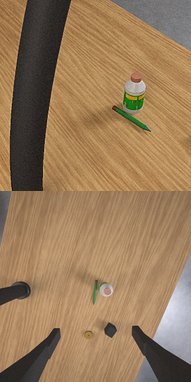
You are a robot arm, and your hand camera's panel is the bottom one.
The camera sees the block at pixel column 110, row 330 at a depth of 53.9 centimeters.
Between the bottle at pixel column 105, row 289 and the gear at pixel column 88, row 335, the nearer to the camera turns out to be the bottle.
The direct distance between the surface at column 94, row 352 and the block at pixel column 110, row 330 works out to 19.1 centimeters.
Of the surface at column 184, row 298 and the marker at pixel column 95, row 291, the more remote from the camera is the surface at column 184, row 298.
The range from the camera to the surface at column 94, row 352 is 60.7 centimeters.
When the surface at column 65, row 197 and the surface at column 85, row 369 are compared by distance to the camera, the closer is the surface at column 65, row 197.
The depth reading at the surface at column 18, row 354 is 59.1 centimeters.
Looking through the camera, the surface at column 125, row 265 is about 54.1 centimeters away.
